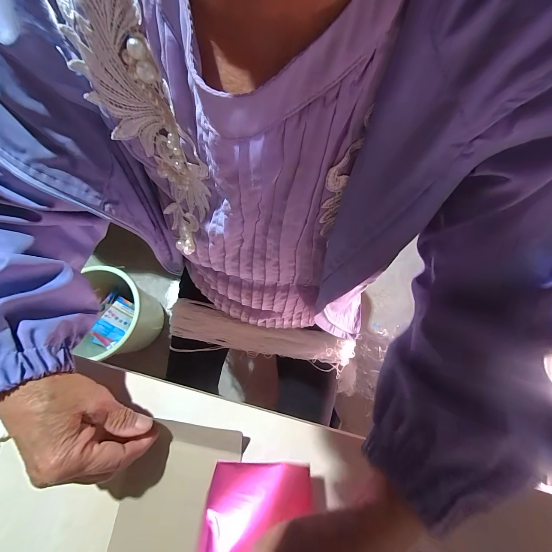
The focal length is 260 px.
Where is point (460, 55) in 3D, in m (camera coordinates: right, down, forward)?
(0.085, -0.101, 0.119)

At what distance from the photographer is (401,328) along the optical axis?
1062mm

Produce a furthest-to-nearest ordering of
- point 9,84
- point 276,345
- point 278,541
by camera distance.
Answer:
1. point 276,345
2. point 9,84
3. point 278,541

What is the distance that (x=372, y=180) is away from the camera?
166mm

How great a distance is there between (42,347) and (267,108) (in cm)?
26.0

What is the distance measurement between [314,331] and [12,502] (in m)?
0.444

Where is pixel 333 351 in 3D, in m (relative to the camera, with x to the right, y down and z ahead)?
(0.114, 0.150, 0.514)

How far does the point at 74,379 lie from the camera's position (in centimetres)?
22.8

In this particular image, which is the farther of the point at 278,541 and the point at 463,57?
the point at 278,541

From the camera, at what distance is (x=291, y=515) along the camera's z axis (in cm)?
20.3

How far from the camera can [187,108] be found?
0.170 m

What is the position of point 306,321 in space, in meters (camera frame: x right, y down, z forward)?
(0.055, 0.083, 0.473)

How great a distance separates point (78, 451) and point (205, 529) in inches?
4.54

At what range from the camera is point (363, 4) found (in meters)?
0.116

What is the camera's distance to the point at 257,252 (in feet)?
0.913

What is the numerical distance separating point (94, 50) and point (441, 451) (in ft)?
1.060

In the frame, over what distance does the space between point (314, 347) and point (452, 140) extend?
428 millimetres

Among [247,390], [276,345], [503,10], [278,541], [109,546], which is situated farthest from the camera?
[247,390]

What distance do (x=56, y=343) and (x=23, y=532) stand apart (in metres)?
0.206

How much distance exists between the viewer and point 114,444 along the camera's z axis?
0.226 m

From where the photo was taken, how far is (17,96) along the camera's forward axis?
19.5 cm

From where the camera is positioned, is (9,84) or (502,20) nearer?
(502,20)

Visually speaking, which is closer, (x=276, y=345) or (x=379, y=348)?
(x=276, y=345)
